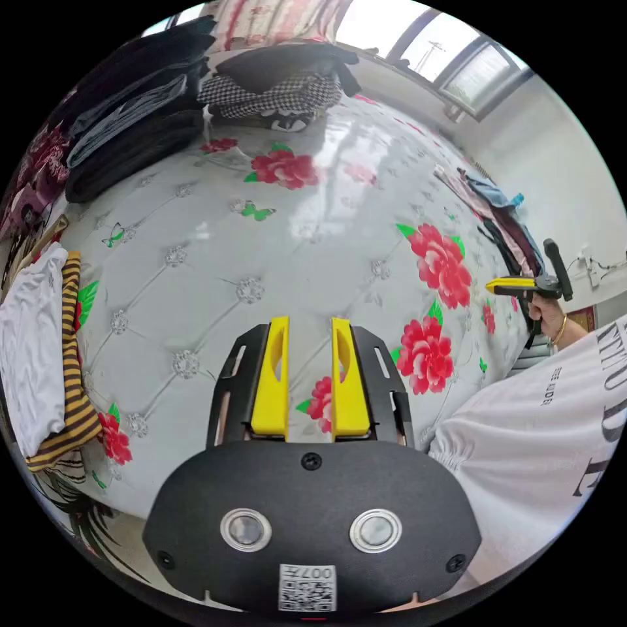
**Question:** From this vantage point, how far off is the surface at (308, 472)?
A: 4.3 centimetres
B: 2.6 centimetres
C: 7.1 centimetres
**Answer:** A

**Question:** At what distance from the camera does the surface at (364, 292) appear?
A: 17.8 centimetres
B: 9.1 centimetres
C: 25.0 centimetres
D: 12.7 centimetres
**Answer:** C

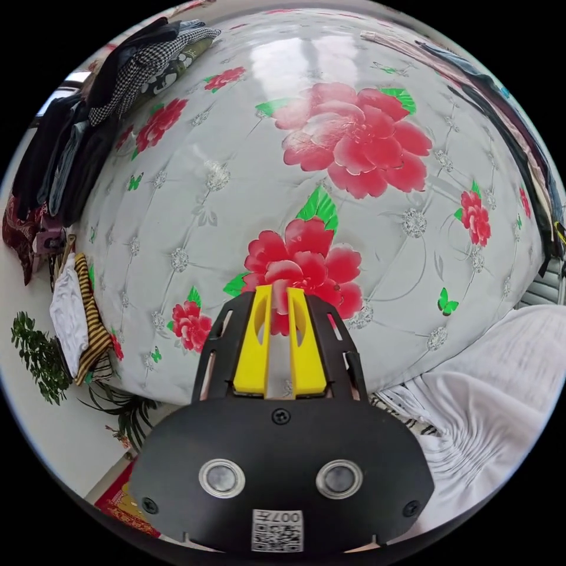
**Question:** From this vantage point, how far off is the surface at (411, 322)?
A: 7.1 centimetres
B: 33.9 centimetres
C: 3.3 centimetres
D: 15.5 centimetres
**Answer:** D

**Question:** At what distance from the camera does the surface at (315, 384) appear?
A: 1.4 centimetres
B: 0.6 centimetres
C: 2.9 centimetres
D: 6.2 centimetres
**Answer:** D

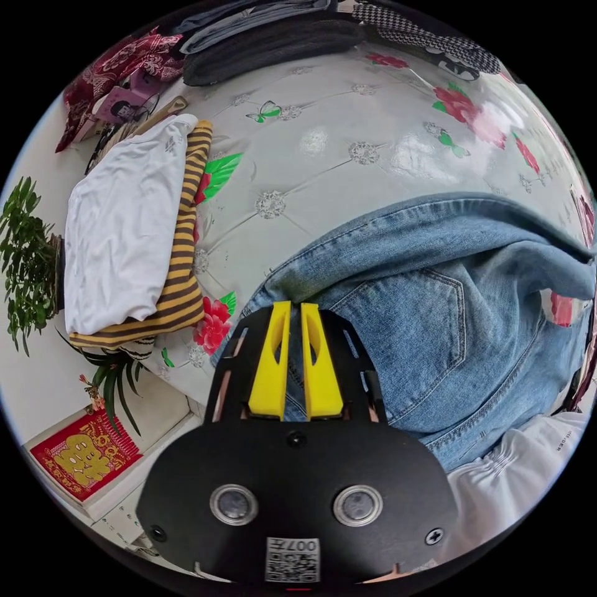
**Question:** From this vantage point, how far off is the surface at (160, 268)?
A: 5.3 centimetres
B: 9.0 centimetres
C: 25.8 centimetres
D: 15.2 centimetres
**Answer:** D

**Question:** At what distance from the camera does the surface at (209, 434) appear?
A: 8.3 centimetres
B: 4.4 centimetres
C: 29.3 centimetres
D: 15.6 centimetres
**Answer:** B

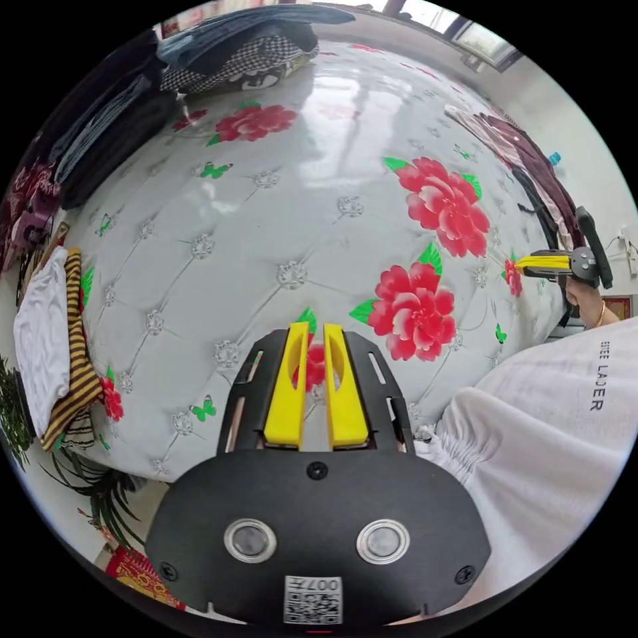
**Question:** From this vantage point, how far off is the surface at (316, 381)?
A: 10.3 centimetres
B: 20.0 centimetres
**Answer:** B

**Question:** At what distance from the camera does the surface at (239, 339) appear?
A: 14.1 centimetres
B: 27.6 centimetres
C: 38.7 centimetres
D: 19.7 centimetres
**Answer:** D

